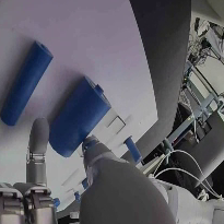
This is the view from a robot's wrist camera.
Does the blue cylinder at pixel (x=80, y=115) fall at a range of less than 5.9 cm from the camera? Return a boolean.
false
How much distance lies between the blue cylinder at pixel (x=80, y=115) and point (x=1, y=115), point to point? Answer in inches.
The distance is about 2.5 in.
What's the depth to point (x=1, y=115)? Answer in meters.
Roughly 0.084 m.
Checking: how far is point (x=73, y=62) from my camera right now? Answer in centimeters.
That's 12.1 cm.
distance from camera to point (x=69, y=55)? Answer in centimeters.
It's roughly 11.3 cm from the lens.
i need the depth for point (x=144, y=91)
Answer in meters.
0.243 m from the camera.
